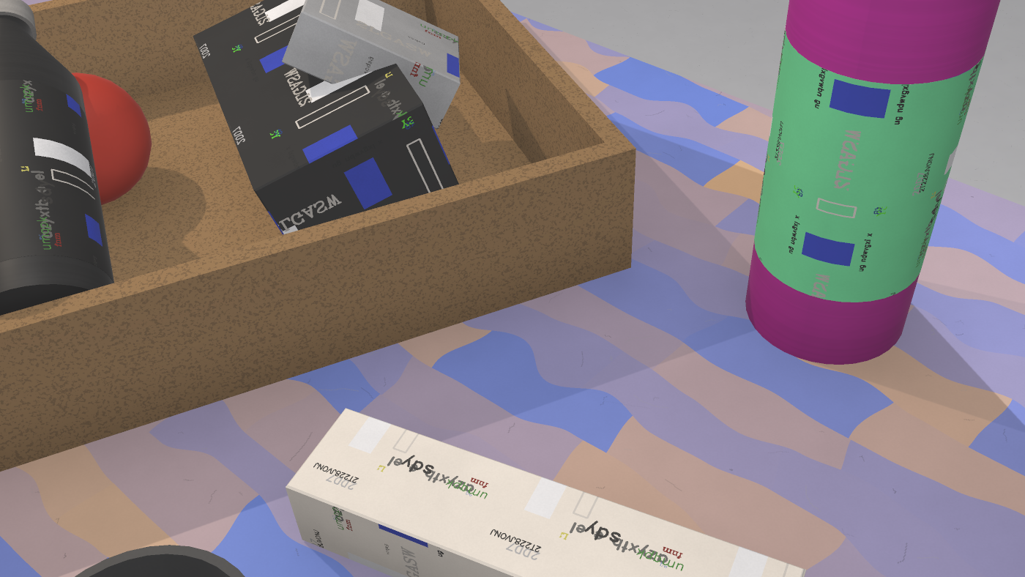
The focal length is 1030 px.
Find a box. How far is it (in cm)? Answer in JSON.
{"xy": [375, 45], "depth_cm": 52.0}
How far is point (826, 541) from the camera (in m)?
0.409
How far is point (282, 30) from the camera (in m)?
0.580
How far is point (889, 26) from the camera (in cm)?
36.4
